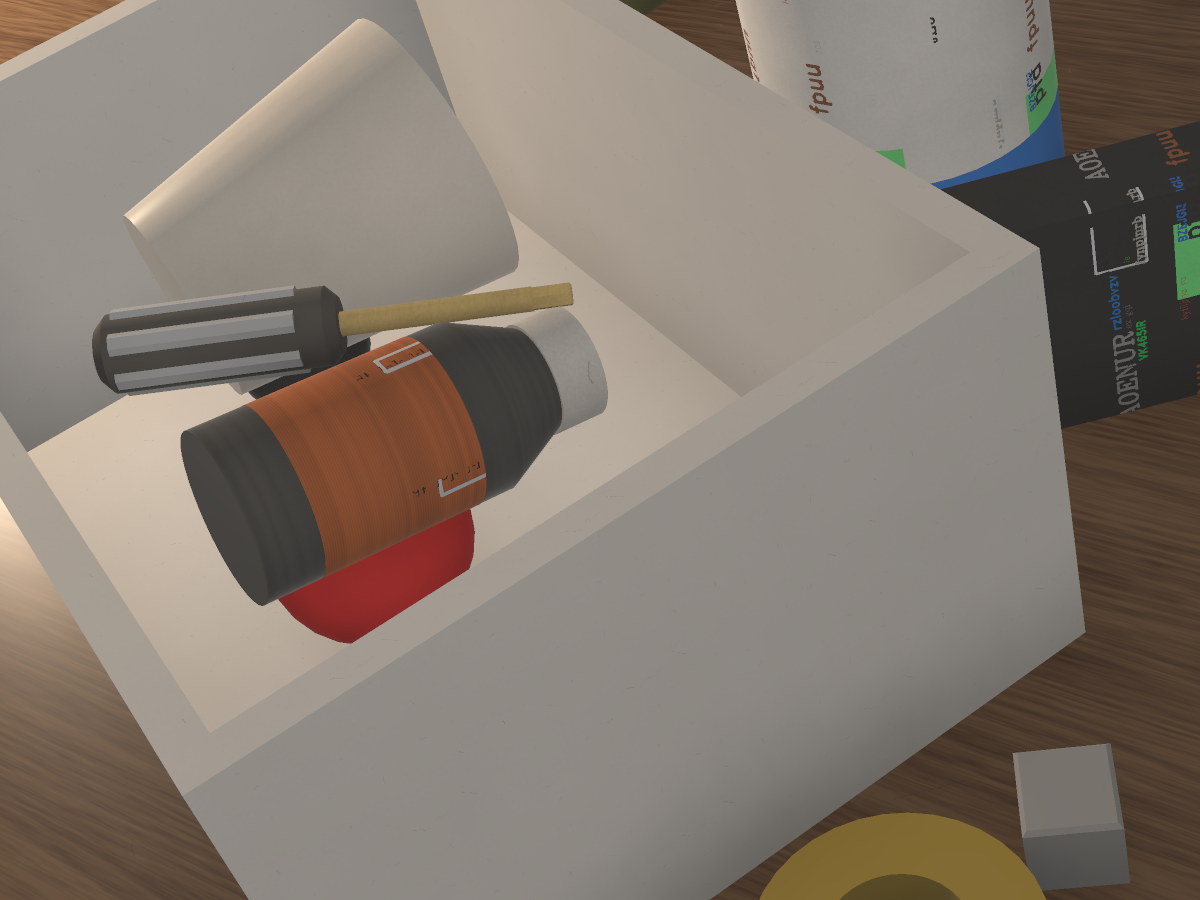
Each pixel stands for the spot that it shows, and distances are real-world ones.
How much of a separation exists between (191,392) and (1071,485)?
286 mm

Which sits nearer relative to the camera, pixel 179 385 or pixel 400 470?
pixel 400 470

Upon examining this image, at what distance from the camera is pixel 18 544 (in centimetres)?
60.1

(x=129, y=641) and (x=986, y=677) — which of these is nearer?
(x=129, y=641)

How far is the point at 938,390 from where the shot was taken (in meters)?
0.400

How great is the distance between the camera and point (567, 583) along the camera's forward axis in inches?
14.55

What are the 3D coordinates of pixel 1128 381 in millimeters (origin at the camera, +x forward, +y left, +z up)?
(516, -141, 18)

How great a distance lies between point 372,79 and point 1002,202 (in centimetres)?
17.1

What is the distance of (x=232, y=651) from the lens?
21.21 inches

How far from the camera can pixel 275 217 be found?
20.32 inches

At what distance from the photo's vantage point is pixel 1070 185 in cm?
48.7

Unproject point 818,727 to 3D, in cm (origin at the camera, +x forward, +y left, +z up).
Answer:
(43.5, -4.9, -6.2)

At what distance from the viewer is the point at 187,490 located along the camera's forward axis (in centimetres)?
59.5

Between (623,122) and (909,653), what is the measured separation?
0.173 m

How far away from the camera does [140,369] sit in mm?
483

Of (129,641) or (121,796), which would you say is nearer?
(129,641)

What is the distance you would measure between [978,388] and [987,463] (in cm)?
2.2
